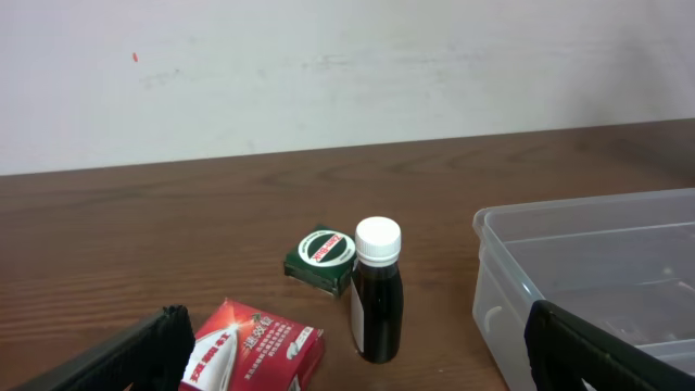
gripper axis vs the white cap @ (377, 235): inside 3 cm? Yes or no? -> no
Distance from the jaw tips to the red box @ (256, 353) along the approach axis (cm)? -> about 9.7 cm
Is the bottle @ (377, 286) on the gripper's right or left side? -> right
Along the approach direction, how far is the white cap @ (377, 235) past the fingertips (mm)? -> about 121 mm
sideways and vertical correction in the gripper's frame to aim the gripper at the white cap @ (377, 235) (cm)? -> right by 1.8 cm, then down by 4.9 cm
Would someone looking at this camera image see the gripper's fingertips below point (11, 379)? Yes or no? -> no
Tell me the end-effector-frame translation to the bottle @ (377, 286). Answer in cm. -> right by 1.9 cm, then down by 8.5 cm, then forward by 11.4 cm
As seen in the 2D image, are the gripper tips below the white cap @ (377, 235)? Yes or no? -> yes
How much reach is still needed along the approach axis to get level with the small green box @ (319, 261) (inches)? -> about 8.0 in
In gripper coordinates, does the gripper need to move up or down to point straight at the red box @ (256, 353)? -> down
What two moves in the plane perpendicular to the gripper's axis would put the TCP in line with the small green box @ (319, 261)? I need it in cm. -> left by 2.9 cm, then down by 13.0 cm
